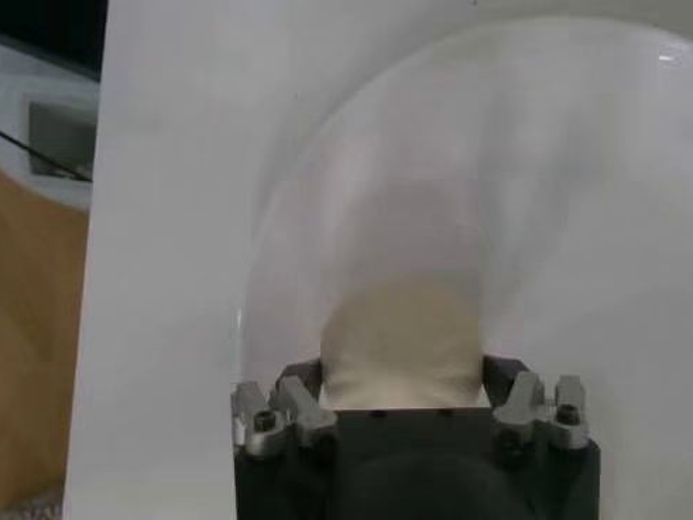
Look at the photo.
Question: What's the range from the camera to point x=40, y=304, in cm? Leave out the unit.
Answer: 109.2

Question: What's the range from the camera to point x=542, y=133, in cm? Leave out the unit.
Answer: 23.3

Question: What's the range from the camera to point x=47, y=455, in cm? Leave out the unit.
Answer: 109.8

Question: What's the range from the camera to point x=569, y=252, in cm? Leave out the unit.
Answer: 23.7

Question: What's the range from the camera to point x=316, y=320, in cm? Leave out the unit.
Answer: 24.9

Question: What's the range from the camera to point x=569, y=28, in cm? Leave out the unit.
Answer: 21.5

